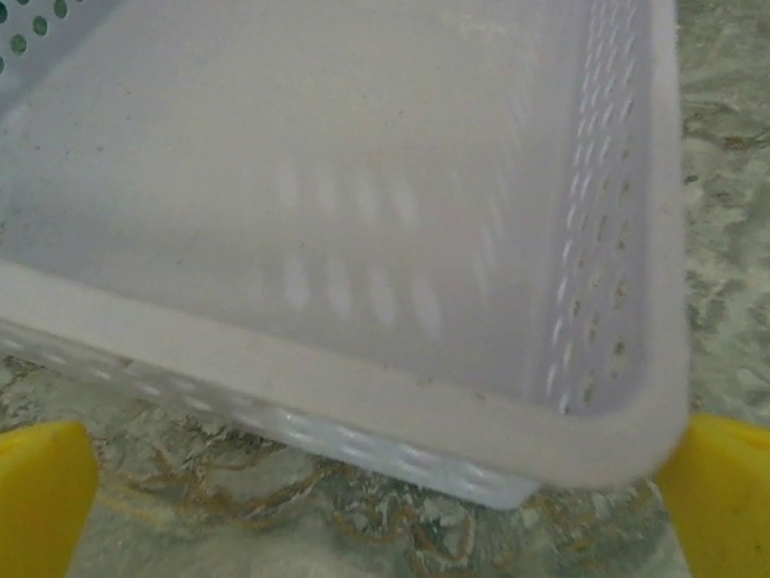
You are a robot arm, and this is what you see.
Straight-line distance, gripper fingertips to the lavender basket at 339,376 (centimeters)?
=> 1.3 centimeters
